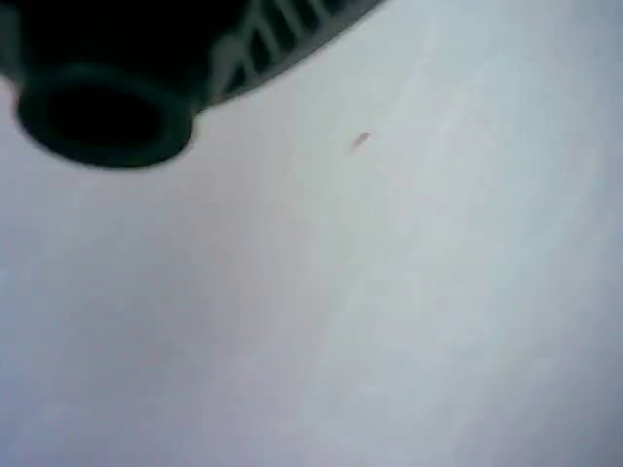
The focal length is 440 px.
The distance between the camera and pixel (549, 424) comes out to 233 millimeters.
The camera sees pixel (565, 309) at a depth of 244 millimeters.
The distance separating pixel (428, 434) and pixel (165, 452) is roughly 156 millimeters.
From pixel (585, 372) to pixel (580, 391) it is 11 millimeters.
In this image, the depth of pixel (580, 391) is roughly 234 millimeters.
